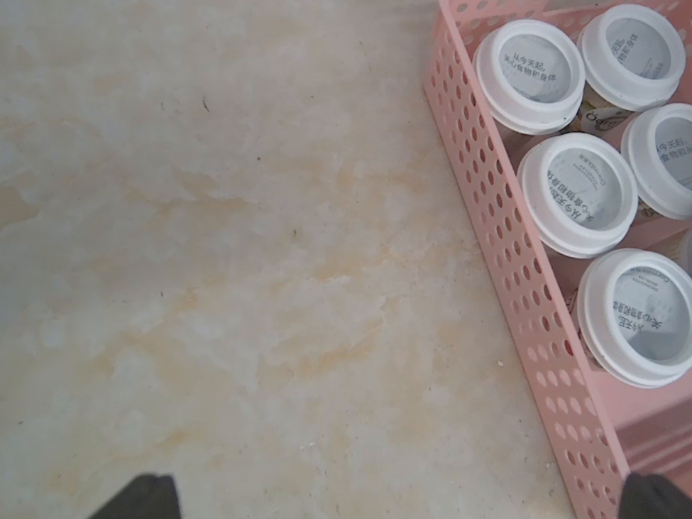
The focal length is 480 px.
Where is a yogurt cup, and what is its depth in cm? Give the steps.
Pixel: (631, 42)
Opposite edges: (628, 117), (634, 4)
Span in pixels = sqrt((634 - 628)**2 + (117 - 4)**2) = 113 px
Physical span ~ 7.2 cm
Depth = focal length * physical span / span in pixels = 480 * 7.2 / 113 = 30.6 cm
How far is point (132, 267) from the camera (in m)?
0.29
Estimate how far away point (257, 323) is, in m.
0.29
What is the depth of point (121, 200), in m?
0.30
